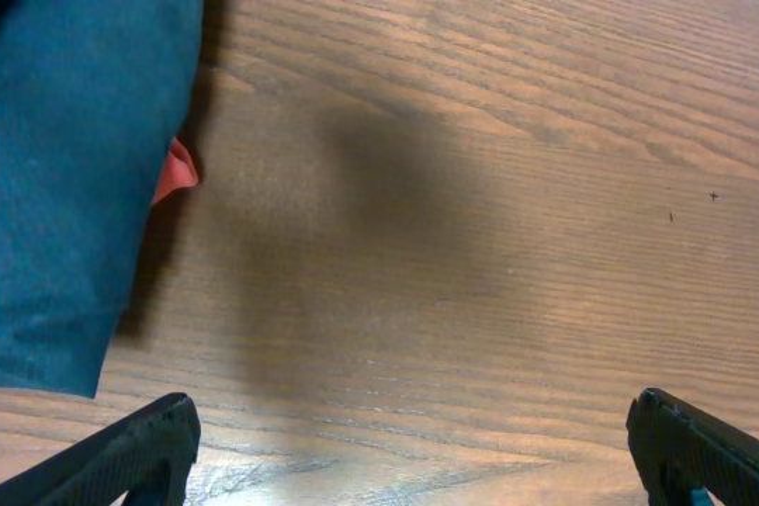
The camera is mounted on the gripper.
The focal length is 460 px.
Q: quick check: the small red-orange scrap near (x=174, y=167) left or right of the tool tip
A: left
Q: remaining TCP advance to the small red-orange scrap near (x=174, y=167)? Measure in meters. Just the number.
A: 0.127
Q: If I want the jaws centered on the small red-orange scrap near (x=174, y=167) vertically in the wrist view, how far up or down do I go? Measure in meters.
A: up 0.018
